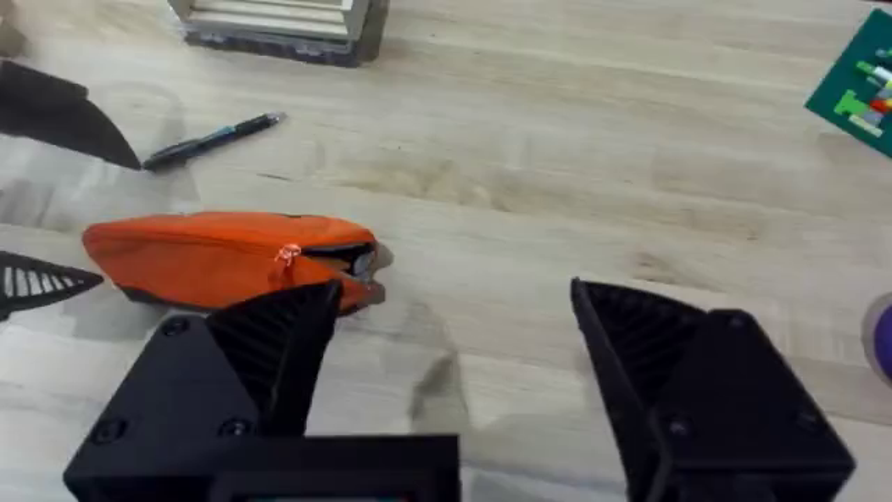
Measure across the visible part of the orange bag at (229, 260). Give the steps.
Real size ≈ 22.3 cm
Opposite edges: (93, 259), (372, 262)
Size in the image = √((372 - 93)² + (262 - 259)²) = 279 px
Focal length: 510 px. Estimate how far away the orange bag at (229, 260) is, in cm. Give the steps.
Distance = focal length · real size / size in the image = 510 · 22.3 / 279 = 40.8 cm
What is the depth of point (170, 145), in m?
0.512
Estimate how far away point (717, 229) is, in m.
0.475
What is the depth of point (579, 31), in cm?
55.1
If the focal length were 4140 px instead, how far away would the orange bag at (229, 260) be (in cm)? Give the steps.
Distance = focal length · real size / size in the image = 4140 · 22.3 / 279 = 330.9 cm
